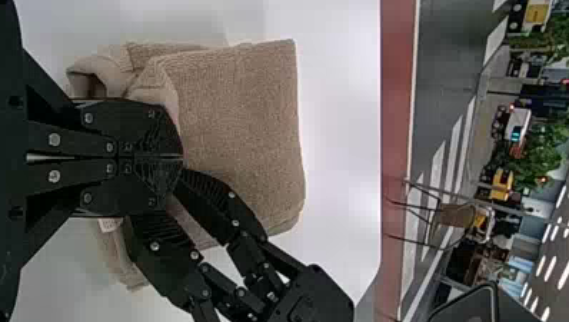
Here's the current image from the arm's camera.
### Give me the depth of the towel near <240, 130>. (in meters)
Depth: 0.27 metres.

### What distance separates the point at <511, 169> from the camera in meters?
The point at <511, 169> sits about 8.31 metres away.

